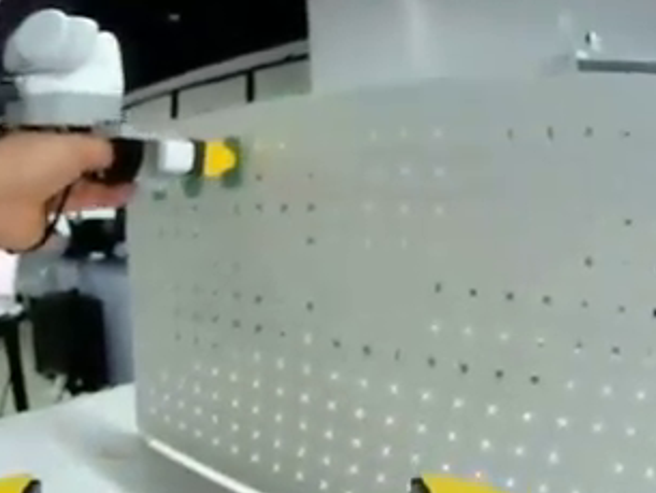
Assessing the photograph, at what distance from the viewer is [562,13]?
221.7 centimetres

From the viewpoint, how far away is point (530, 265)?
26.9 cm

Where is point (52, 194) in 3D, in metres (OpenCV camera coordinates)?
(-0.162, -0.033, 0.235)

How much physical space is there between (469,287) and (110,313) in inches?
98.90

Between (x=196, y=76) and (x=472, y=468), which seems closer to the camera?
(x=472, y=468)

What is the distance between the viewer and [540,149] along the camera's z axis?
10.28 inches

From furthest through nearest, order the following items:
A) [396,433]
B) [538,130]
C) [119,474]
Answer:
[119,474]
[396,433]
[538,130]

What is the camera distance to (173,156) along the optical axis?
11.38 inches

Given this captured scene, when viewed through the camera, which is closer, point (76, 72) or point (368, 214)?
point (76, 72)

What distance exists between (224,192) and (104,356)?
2.47 meters

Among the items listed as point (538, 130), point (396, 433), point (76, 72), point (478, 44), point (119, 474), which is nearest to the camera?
point (76, 72)

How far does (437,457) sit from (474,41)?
9.101ft

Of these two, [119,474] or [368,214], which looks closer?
[368,214]

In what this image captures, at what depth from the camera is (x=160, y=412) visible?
0.46 metres

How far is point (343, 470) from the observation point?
0.34m

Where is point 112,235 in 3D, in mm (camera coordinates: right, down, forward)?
(-1372, -79, 2697)

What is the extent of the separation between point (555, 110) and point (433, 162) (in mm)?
92

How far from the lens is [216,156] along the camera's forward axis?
340 mm

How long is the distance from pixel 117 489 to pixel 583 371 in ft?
1.40

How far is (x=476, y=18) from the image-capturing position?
98.73 inches

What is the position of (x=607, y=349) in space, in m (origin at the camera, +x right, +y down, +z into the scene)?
(0.180, 0.060, 0.243)

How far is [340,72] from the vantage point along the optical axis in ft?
9.35

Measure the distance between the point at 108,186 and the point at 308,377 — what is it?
0.703 feet
